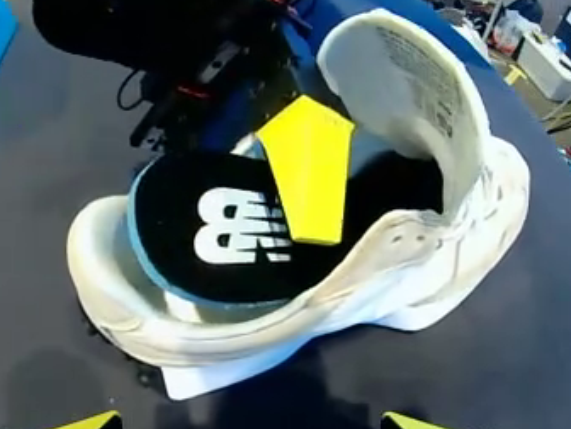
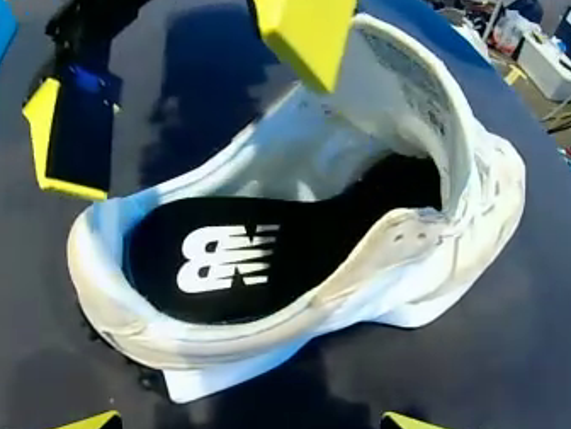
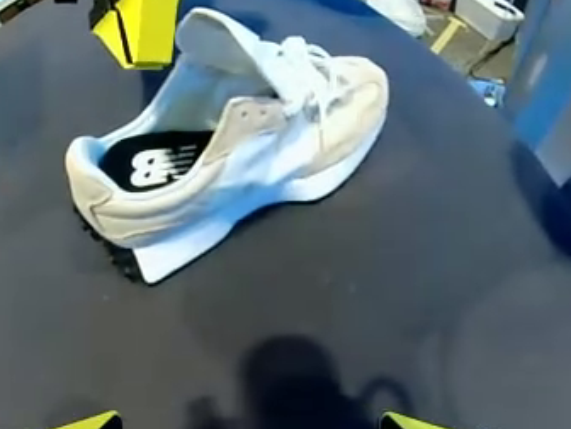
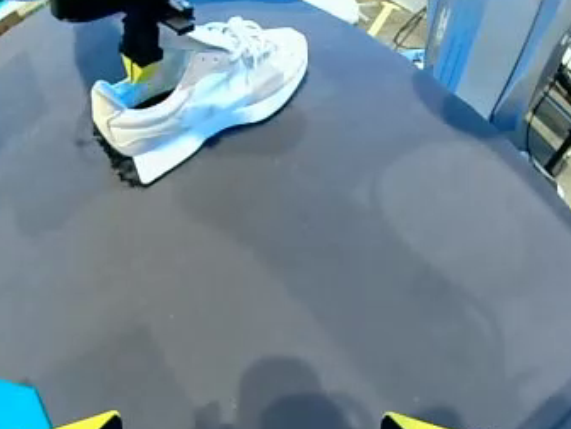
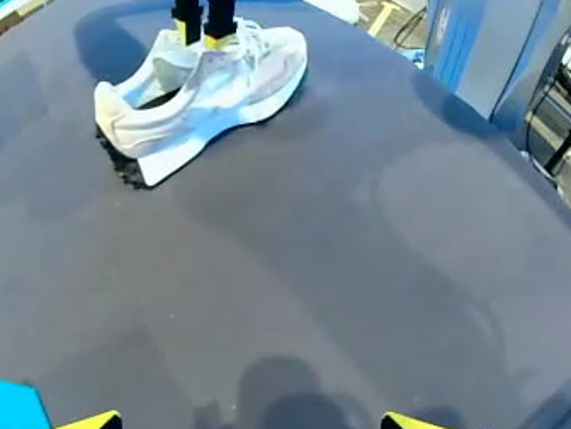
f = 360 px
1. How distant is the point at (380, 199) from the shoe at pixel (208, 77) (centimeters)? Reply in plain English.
My estimate is 22 cm.
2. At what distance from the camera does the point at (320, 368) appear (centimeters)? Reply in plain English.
The depth is 28 cm.
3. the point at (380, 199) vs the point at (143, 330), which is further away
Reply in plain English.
The point at (380, 199) is further away.
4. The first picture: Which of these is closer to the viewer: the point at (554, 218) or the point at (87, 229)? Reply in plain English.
The point at (87, 229) is closer to the camera.
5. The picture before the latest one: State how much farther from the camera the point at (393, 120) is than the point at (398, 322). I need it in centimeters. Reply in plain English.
My estimate is 13 cm.
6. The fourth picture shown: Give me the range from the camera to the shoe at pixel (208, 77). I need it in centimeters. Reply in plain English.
Around 35 cm.
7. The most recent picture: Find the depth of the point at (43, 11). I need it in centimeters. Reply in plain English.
It's about 78 cm away.
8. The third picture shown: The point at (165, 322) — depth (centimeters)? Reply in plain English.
About 26 cm.
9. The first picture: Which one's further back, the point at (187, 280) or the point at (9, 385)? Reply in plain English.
That's the point at (9, 385).
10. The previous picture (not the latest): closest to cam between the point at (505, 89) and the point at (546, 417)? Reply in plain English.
That's the point at (546, 417).
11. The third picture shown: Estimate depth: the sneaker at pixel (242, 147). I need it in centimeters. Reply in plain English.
The sneaker at pixel (242, 147) sits about 22 cm away.
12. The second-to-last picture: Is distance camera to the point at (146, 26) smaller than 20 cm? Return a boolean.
false
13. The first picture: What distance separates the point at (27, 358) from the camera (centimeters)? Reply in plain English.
The depth is 19 cm.
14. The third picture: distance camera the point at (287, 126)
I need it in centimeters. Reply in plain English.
24 cm.
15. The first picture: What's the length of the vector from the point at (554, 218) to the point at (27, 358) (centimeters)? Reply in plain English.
Just about 45 cm.
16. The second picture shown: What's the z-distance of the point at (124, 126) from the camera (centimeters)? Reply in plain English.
The depth is 29 cm.
